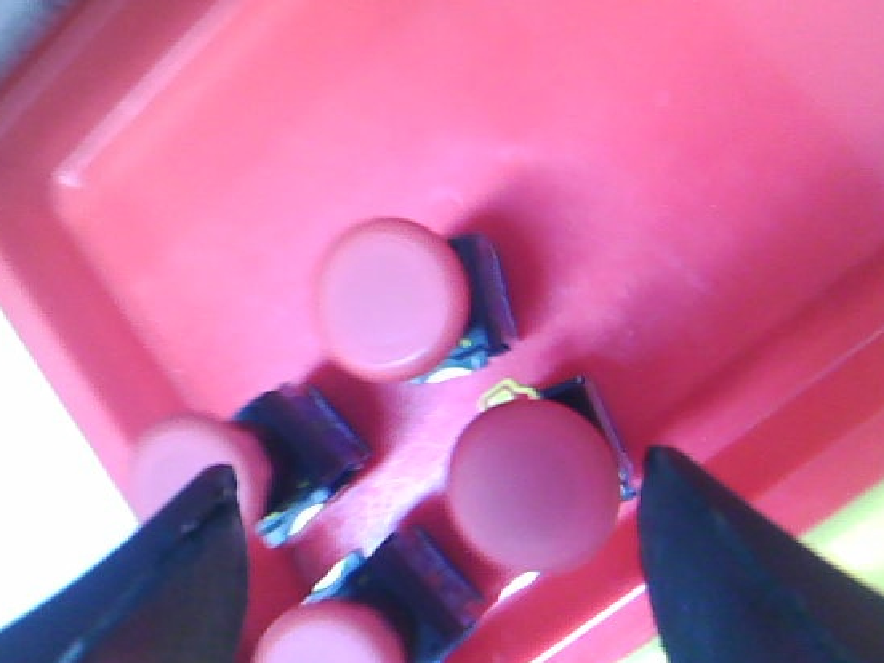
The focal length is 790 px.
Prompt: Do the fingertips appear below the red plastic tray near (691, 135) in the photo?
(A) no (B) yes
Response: B

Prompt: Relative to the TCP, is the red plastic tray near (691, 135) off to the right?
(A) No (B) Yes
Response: B

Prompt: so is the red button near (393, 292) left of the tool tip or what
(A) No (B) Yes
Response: B

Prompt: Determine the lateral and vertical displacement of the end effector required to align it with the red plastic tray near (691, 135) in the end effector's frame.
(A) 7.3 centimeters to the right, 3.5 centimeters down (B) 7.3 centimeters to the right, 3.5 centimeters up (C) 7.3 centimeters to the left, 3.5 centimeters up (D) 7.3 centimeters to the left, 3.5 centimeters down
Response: B

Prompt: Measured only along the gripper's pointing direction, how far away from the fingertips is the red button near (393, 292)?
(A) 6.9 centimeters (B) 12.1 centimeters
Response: A

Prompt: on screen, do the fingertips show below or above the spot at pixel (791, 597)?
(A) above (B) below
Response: A

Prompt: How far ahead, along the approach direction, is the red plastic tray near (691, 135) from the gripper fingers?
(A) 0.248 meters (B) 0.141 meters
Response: B

